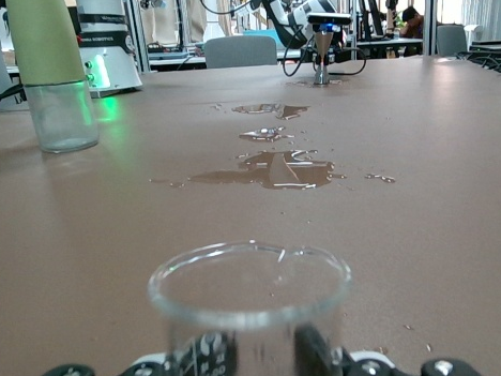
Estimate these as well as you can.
Question: Estimate the distance from the camera to the cup seen at (x=272, y=365).
Answer: About 5.0 inches.

